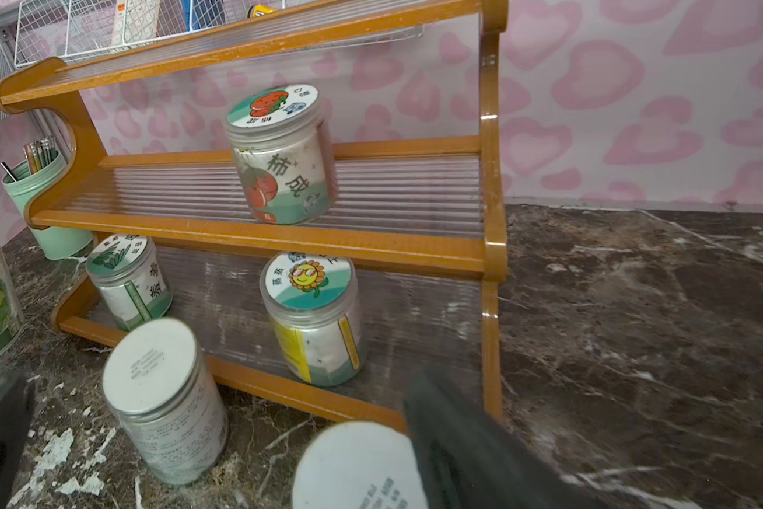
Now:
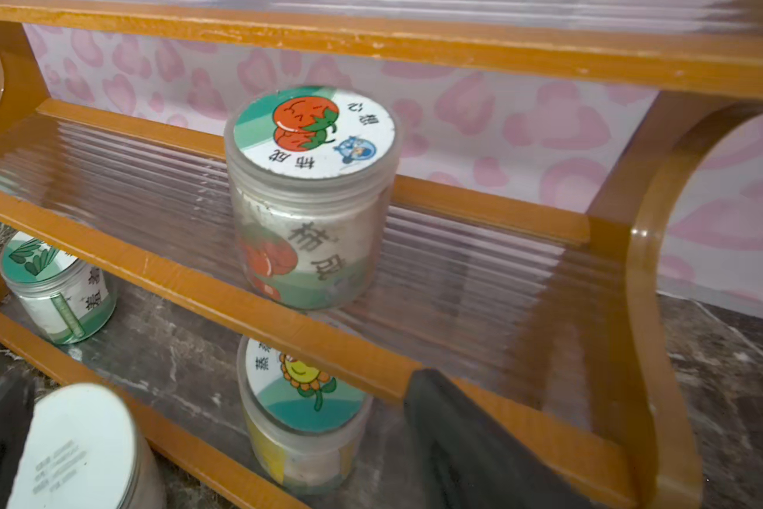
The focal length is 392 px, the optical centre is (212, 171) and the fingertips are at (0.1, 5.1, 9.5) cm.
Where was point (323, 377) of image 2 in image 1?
[319, 279]
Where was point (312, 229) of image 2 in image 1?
[279, 158]
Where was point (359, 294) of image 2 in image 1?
[327, 209]
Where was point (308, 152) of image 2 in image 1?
[268, 115]
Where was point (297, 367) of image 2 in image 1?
[301, 278]
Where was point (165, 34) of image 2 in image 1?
[181, 70]
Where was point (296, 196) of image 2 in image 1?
[263, 137]
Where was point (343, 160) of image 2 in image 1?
[287, 113]
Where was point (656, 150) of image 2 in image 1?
[476, 65]
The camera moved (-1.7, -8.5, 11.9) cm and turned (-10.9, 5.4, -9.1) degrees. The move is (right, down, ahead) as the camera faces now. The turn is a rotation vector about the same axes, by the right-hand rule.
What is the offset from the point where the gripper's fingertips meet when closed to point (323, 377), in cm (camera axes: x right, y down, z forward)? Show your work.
Same point in image 1: (319, 279)
Lens distortion: small
Without the rotation = (319, 279) rotated by (10.9, -5.4, 9.1) degrees = (266, 213)
Shift in y = 213 - 377 = -164 px
Pixels from centre = 213 - 171 = 42 px
Depth = (focal length · move down - pixels from centre · move ahead) / shift = (392 · (-8.5) - 42 · 11.9) / (-164) = (-3332 - 499.8) / (-164) = -3831.8 / (-164) = 23.4 cm
Right of the camera ≈ 6.6 cm
Down from the camera ≈ 11.4 cm
From the fingertips = (right, down, depth) - fingertips = (6.6, 11.4, 23.4) - (0.1, 5.1, 9.5) = (6.5, 6.3, 13.9) cm
Between the fingers? no
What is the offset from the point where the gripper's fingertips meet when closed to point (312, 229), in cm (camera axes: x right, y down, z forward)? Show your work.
Same point in image 1: (279, 158)
Lens distortion: small
Without the rotation = (279, 158) rotated by (10.9, -5.4, 9.1) degrees = (250, 91)
Shift in y = 91 - 229 = -138 px
Pixels from centre = 91 - 171 = -80 px
Depth = (focal length · move down - pixels from centre · move ahead) / shift = (392 · (-8.5) - (-80) · 11.9) / (-138) = (-3332 - (-952)) / (-138) = -2380 / (-138) = 17.2 cm
Right of the camera = (x - centre x) · depth / focal length = (312 - 212) · 17.2 / 392 = 4.4 cm
Down from the camera = (y - centre y) · depth / focal length = (229 - 171) · 17.2 / 392 = 2.5 cm
From the fingertips = (right, down, depth) - fingertips = (4.4, 2.5, 17.2) - (0.1, 5.1, 9.5) = (4.3, -2.6, 7.7) cm
Between the fingers? no
